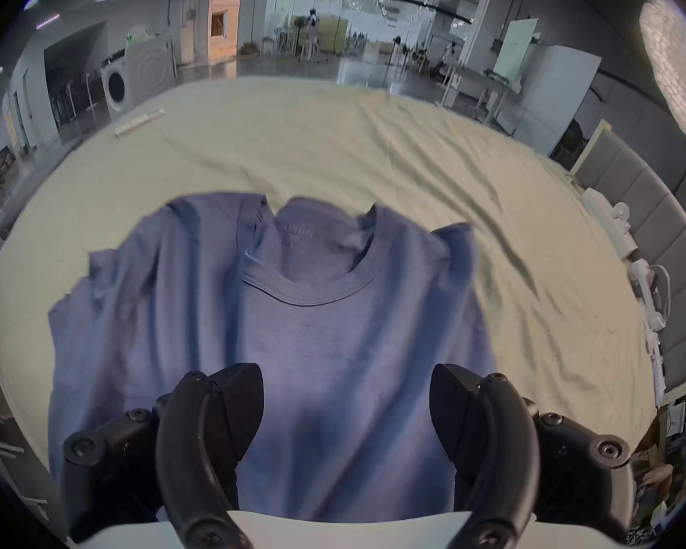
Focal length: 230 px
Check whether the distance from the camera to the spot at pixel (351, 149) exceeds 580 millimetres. No
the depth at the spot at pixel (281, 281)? 167 millimetres
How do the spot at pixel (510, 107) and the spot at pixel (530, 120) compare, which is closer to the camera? The spot at pixel (530, 120)
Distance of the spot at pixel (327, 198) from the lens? 243 millimetres
